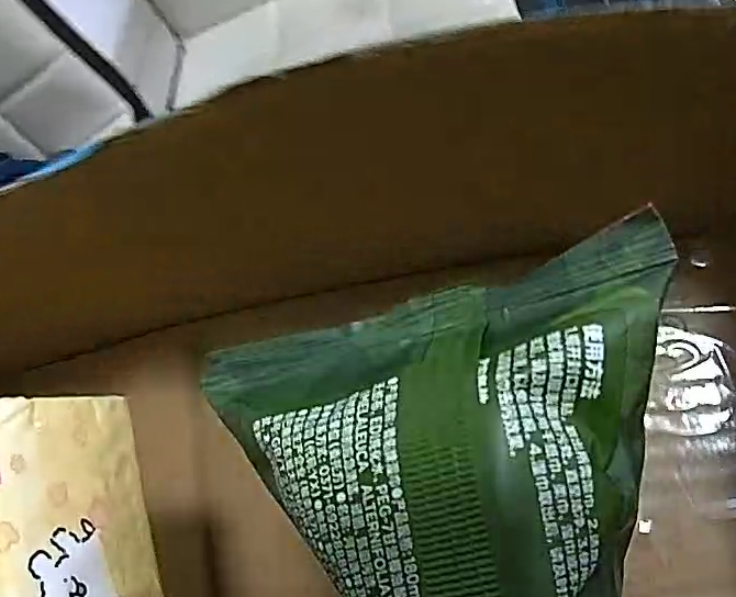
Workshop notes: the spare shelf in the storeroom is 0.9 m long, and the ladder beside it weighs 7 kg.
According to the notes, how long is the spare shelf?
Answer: The spare shelf is 0.9 m long.
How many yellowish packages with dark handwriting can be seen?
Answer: Just one.
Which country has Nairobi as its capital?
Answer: Nairobi is the capital of Kenya.
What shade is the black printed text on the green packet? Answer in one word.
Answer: White.
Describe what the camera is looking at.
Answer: The camera looks into a brown cardboard box holding a green packet covered in printed text. A yellowish piece with dark handwriting is at the lower left, and something clear and shiny is at the right. Pale, tile-like surfaces show beyond the edge of the box.
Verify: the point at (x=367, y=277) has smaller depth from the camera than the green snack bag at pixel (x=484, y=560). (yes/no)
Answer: No
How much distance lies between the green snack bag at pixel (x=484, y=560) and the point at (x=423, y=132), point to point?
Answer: Approximately 10.1cm.
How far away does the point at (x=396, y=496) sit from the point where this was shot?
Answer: Somewhere near 7.5cm.
